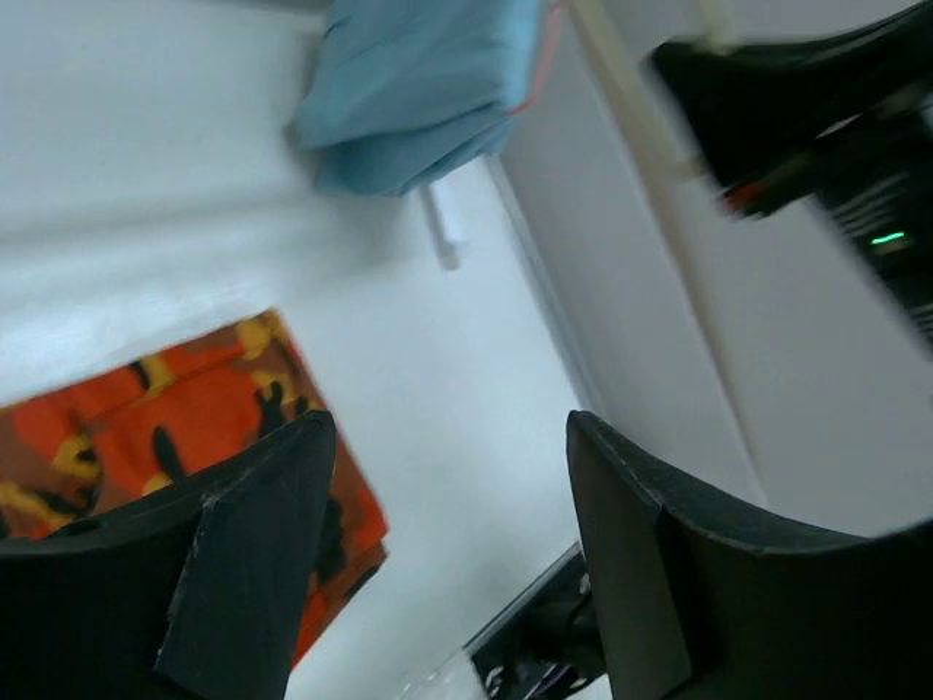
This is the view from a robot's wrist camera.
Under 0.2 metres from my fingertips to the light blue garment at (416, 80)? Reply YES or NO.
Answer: NO
